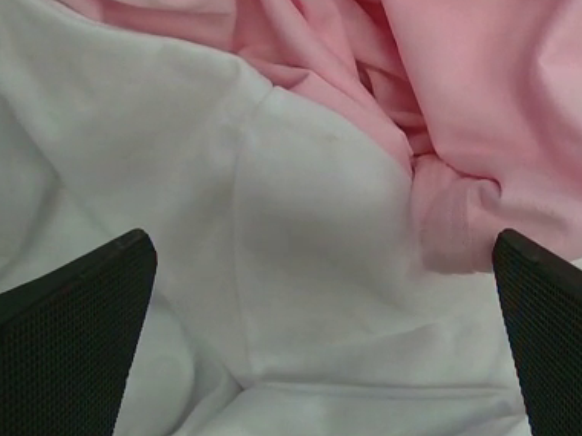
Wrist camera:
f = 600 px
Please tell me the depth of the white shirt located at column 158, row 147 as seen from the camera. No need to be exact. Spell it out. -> nineteen centimetres
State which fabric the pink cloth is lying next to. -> The pink cloth is next to the white fabric.
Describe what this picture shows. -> Two dark gripper fingers reach in over rumpled white fabric, with pink cloth bunched at the top and right.
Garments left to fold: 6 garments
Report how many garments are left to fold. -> There are 6 garments left to fold.
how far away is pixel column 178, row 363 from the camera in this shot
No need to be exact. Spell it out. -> twenty-three centimetres
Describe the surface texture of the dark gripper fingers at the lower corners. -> Fine ridged, grid-like texture
